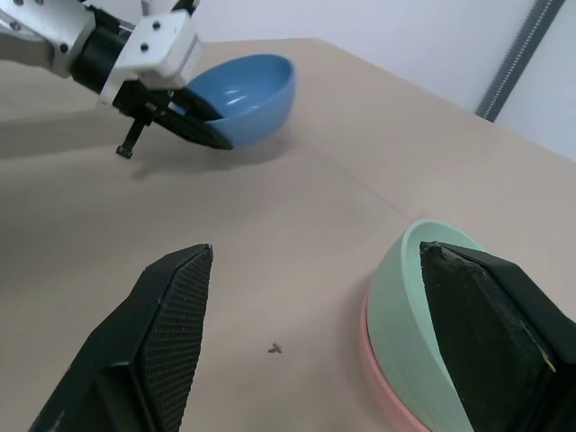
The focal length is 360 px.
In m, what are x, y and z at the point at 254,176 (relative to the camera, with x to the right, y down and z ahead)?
(-0.030, -0.040, 0.365)

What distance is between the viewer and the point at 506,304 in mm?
65

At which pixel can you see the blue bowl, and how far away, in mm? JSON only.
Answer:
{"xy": [247, 94], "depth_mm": 414}

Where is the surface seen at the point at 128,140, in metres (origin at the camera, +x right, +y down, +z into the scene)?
(-0.138, -0.067, 0.315)

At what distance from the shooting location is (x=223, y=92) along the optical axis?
40.8cm

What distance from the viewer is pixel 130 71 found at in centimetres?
25.3

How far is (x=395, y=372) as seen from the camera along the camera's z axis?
18.6 centimetres

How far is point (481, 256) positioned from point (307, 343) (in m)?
0.176

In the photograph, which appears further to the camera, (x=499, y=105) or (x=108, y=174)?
(x=499, y=105)

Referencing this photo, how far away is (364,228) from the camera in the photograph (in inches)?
13.40

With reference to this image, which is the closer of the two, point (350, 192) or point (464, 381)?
point (464, 381)

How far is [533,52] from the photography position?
0.845 meters

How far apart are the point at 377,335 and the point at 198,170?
234mm

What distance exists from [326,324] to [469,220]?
229mm

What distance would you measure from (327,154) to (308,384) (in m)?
0.284

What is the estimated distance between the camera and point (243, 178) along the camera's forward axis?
14.18 inches

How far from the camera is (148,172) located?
340 millimetres

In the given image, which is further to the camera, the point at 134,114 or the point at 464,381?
the point at 134,114
